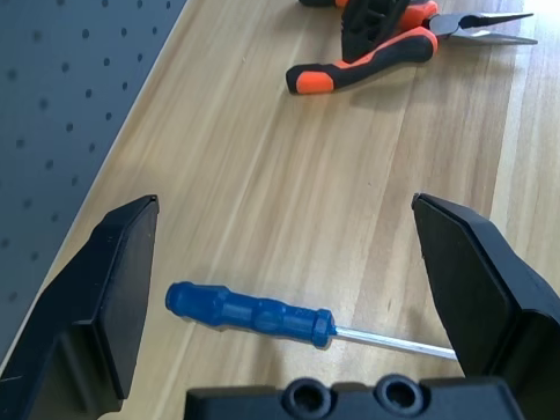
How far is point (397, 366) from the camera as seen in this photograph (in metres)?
0.232

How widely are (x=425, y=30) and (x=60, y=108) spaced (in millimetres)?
219

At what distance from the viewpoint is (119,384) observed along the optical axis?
90 mm

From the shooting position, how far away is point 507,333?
85 millimetres

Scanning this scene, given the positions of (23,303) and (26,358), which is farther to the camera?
(23,303)

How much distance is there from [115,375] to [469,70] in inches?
11.11

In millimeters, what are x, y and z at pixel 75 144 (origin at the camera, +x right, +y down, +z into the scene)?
(-121, -39, 267)

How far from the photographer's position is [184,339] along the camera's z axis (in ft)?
0.840

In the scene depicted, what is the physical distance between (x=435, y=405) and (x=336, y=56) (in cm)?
28.7

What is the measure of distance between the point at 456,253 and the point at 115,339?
76mm

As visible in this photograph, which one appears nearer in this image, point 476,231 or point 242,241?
point 476,231

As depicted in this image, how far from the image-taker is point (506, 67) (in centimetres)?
28.8

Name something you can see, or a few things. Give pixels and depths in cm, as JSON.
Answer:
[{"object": "small screwdriver", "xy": [251, 311], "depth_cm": 23.7}]

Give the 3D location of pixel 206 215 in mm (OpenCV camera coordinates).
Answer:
(-45, 4, 281)

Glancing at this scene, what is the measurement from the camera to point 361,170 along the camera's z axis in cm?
27.5

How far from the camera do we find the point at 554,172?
25.5 cm

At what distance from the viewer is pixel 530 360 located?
0.085 metres
